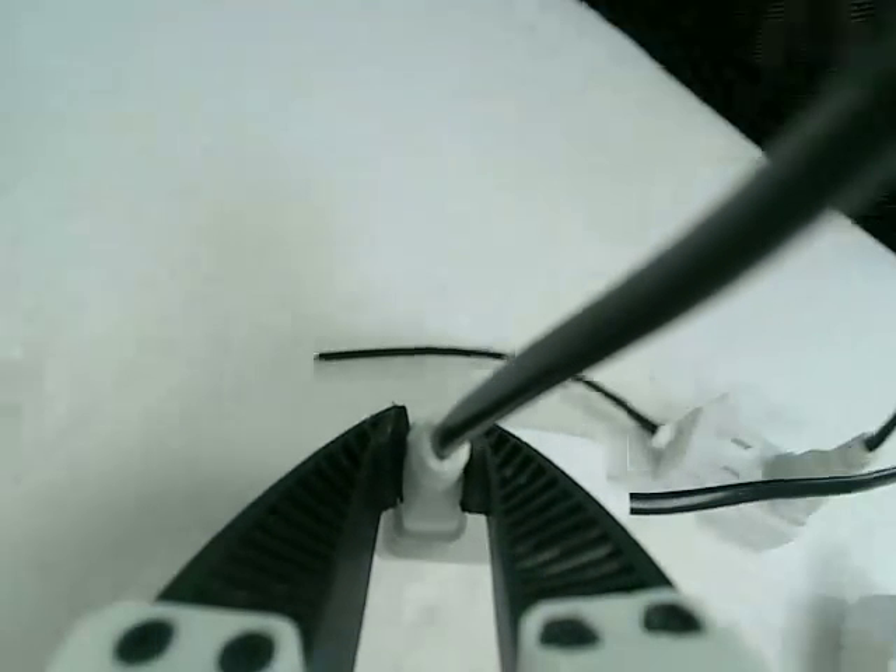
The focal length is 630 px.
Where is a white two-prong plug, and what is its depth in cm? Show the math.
Pixel: (427, 490)
Edges: (403, 478), (461, 486)
Size in the image = √((461 − 403)² + (486 − 478)²) = 59 px
True size ≈ 1.2 cm
Distance from the camera = focal length × true size / size in the image = 630 × 1.2 / 59 = 12.8 cm
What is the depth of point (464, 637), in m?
0.197
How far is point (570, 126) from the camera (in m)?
0.323
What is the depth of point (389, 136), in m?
0.294
